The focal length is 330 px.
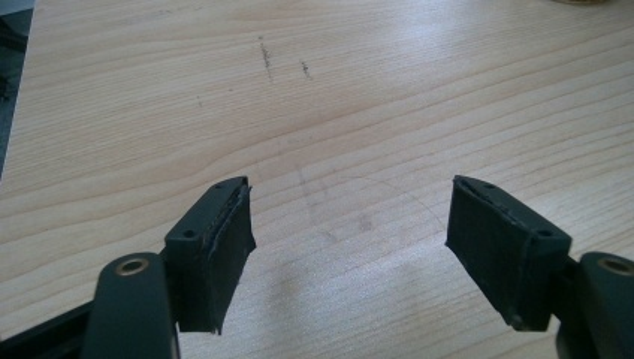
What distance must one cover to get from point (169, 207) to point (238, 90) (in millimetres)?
76

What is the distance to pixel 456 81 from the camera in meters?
0.18

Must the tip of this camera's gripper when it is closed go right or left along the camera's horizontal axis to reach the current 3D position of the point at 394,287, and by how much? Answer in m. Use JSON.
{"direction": "right", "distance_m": 0.021}

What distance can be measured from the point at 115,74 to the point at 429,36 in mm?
195

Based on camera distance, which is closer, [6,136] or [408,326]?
[408,326]

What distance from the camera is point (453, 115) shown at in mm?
169

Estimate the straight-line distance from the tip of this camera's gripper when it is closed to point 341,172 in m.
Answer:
0.04

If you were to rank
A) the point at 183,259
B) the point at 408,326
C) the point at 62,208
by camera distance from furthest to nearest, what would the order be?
the point at 62,208, the point at 408,326, the point at 183,259

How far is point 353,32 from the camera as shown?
20.5cm

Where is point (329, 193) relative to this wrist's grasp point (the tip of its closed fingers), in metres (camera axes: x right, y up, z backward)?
(-0.004, 0.001, -0.038)

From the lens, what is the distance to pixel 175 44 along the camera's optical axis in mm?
210

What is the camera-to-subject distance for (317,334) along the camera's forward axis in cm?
12.4

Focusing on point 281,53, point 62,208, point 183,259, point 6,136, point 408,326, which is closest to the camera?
point 183,259

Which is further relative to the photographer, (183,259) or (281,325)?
(281,325)

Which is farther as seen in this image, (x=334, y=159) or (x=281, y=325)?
(x=334, y=159)

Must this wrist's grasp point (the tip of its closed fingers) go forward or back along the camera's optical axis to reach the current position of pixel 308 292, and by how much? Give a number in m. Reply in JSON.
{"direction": "forward", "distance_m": 0.018}

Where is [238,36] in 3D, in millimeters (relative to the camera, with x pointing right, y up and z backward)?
(-51, 93, -209)

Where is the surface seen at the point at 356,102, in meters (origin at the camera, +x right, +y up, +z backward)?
(0.021, 0.042, -0.177)

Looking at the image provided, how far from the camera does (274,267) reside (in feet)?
0.45

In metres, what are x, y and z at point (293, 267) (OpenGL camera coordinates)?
(-0.010, -0.037, -0.137)

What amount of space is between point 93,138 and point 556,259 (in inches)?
8.19

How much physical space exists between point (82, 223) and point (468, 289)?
17.4cm

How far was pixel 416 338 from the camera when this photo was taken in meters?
0.12

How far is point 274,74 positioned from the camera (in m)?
0.19

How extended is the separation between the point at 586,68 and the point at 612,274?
171mm

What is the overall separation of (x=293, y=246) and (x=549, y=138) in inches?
5.32

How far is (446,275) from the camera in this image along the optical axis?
5.16 inches
